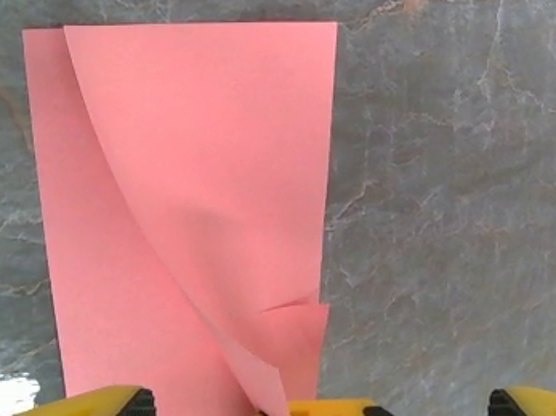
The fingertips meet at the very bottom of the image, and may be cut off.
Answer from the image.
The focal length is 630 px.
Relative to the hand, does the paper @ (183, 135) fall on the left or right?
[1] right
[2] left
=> [2]
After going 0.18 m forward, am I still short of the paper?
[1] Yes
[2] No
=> [2]
